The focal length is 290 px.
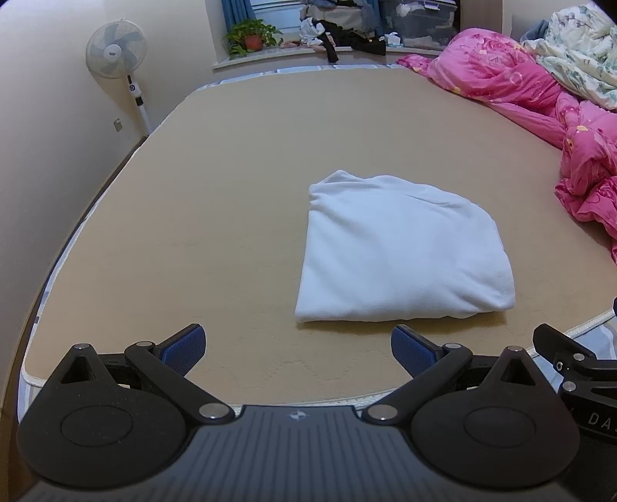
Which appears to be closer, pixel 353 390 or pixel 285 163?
pixel 353 390

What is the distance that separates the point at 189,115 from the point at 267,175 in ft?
2.25

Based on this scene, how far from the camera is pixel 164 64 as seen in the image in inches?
62.75

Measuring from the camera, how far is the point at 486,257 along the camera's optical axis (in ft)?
0.93

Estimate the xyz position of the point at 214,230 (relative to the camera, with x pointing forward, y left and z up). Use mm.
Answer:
(463, 141, 47)

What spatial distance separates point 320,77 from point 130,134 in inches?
63.92

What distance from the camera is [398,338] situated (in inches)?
4.95

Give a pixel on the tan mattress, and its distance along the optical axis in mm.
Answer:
(239, 185), 549 mm

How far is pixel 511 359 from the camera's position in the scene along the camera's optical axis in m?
0.07

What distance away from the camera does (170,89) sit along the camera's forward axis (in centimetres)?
174.4

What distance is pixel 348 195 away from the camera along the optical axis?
361 millimetres

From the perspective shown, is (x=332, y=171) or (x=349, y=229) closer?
(x=349, y=229)

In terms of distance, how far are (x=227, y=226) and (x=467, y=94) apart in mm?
1080

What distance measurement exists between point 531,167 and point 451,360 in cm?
76.3

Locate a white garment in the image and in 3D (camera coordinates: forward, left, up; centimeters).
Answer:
(401,251), at (28.9, -10.7, 0.8)

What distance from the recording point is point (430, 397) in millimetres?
64

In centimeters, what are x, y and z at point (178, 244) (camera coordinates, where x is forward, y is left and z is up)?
(45.4, 20.4, 2.4)

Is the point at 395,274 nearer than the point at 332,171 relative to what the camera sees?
Yes

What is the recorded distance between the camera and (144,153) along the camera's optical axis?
78.0 centimetres
